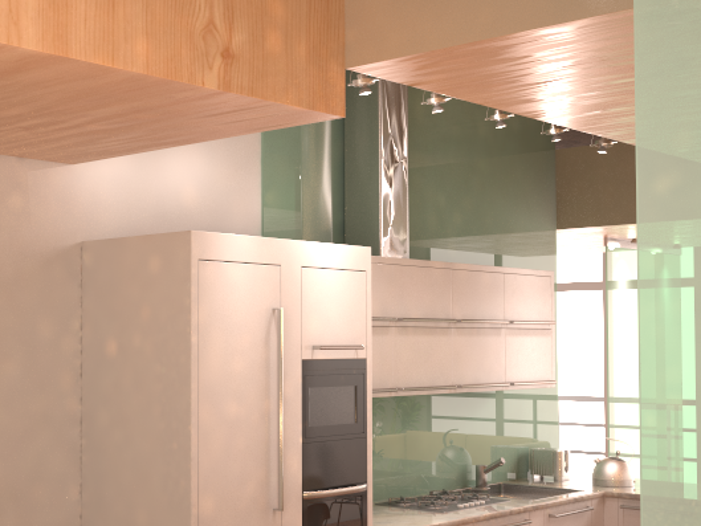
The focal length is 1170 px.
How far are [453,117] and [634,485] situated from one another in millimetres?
2619

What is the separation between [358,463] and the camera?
552cm

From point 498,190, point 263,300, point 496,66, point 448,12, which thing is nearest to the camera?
point 448,12

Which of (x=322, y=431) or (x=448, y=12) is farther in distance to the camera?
(x=322, y=431)

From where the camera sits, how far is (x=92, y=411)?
5101 mm

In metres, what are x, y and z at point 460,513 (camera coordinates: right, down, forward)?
(0.59, 1.35, 6.32)

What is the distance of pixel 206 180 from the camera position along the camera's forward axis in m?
5.83

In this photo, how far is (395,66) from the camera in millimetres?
4194

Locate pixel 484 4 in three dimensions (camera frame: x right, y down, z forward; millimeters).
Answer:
(428, -832, 3853)

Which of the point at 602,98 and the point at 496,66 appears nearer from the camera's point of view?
the point at 496,66

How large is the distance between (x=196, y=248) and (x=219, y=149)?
4.11ft

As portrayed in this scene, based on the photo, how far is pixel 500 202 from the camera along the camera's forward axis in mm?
7916

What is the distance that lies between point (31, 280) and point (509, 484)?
12.7 feet

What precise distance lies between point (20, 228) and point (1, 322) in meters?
0.42

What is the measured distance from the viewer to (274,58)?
3921 mm

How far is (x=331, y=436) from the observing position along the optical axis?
537 cm

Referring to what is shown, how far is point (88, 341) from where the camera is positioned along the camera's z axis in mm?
5142

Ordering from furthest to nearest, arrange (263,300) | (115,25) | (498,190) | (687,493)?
(498,190)
(263,300)
(115,25)
(687,493)

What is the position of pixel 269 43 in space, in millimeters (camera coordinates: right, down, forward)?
(-270, -730, 3905)

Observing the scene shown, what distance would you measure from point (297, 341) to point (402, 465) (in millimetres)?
2002

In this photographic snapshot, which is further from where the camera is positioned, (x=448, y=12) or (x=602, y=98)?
(x=602, y=98)

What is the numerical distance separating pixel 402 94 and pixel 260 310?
81.2 inches

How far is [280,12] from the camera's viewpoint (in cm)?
395
